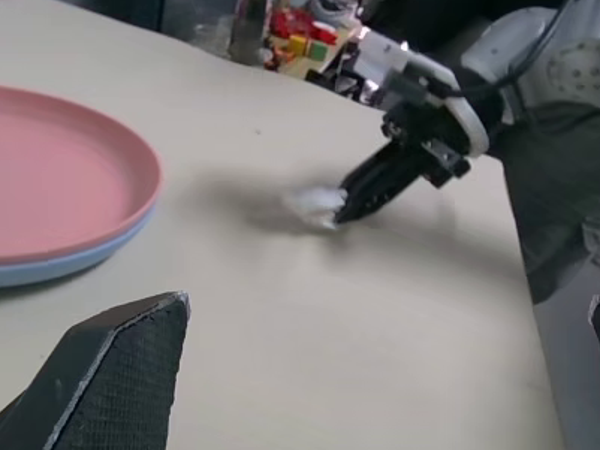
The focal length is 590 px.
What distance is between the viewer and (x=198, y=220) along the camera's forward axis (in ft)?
1.29

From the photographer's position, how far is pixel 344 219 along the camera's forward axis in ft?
1.38

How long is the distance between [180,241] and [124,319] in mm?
294

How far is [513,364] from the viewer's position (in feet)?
1.14

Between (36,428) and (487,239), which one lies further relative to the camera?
(487,239)

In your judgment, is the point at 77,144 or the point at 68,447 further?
the point at 77,144

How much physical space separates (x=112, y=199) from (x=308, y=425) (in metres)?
0.19

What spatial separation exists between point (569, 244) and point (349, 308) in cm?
64.1

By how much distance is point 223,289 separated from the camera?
338mm

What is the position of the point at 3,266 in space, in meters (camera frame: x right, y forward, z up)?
(-0.135, 0.271, -0.019)

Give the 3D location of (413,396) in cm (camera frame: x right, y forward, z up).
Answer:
(6.0, 30.2, -9.1)

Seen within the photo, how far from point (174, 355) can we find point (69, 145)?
0.35 m

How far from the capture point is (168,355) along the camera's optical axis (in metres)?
0.09

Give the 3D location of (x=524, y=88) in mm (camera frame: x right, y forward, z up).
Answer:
(150, 386, 91)

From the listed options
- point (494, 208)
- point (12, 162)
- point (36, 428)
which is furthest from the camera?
point (494, 208)

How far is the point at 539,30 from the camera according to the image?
380mm

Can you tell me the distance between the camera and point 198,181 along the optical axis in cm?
43.8

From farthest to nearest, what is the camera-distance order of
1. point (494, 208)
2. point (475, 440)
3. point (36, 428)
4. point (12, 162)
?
point (494, 208), point (12, 162), point (475, 440), point (36, 428)

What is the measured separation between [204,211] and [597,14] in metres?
0.28

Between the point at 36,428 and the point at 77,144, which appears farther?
the point at 77,144

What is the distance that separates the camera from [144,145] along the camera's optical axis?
383 mm

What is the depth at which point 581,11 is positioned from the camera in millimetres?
358

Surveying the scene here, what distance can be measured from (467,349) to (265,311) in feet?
0.41
